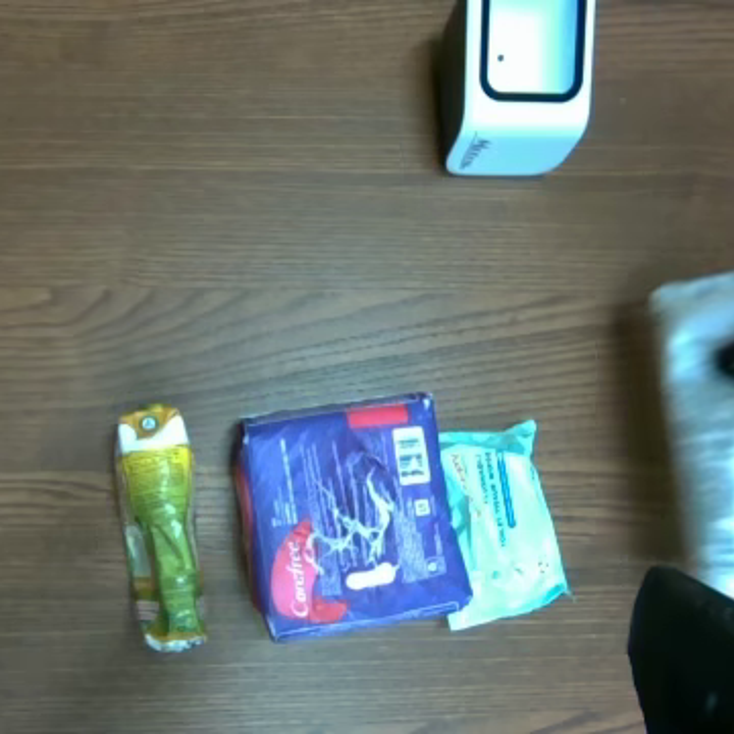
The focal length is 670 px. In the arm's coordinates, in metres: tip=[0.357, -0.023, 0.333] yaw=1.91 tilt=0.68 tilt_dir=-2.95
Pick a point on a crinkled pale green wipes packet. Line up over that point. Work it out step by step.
Crinkled pale green wipes packet: at (502, 520)
Going straight down, the gripper lands at: (206, 534)
Error right in the picture: about 0.186 m
Error up in the picture: about 0.010 m
Picture right, in the arm's axes = (cos(yaw), sin(yaw)) = (cos(1.91), sin(1.91)) = (-0.333, 0.943)
Picture up, in the arm's axes = (-sin(yaw), cos(yaw)) = (-0.943, -0.333)
Move = error right * picture right + error up * picture up = 0.186 * (-0.333, 0.943) + 0.010 * (-0.943, -0.333) = (-0.071, 0.172) m
New position = tip + move = (0.357, -0.023) + (-0.071, 0.172) = (0.286, 0.149) m
Distance to move = sqrt((-0.071)^2 + 0.172^2) = 0.186 m
Lined up to begin with (within 0.02 m)? 0.186 >= 0.02, so no
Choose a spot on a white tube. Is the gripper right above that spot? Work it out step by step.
White tube: at (728, 421)
Going straight down, the gripper lands at: (206, 534)
Error right in the picture: about 0.310 m
Error up in the picture: about 0.069 m
Picture right, in the arm's axes = (cos(yaw), sin(yaw)) = (cos(1.91), sin(1.91)) = (-0.333, 0.943)
Picture up, in the arm's axes = (-sin(yaw), cos(yaw)) = (-0.943, -0.333)
Move = error right * picture right + error up * picture up = 0.310 * (-0.333, 0.943) + 0.069 * (-0.943, -0.333) = (-0.168, 0.269) m
New position = tip + move = (0.357, -0.023) + (-0.168, 0.269) = (0.189, 0.246) m
Distance to move = sqrt((-0.168)^2 + 0.269^2) = 0.317 m
Lined up (within 0.02 m)? 0.317 >= 0.02, so no
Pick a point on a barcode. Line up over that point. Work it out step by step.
Barcode: at (406, 437)
Going straight down, the gripper lands at: (206, 534)
Error right in the picture: about 0.116 m
Error up in the picture: about 0.059 m
Picture right, in the arm's axes = (cos(yaw), sin(yaw)) = (cos(1.91), sin(1.91)) = (-0.333, 0.943)
Picture up, in the arm's axes = (-sin(yaw), cos(yaw)) = (-0.943, -0.333)
Move = error right * picture right + error up * picture up = 0.116 * (-0.333, 0.943) + 0.059 * (-0.943, -0.333) = (-0.094, 0.090) m
New position = tip + move = (0.357, -0.023) + (-0.094, 0.090) = (0.263, 0.067) m
Distance to move = sqrt((-0.094)^2 + 0.090^2) = 0.130 m
Lined up to begin with (within 0.02 m)? 0.130 >= 0.02, so no
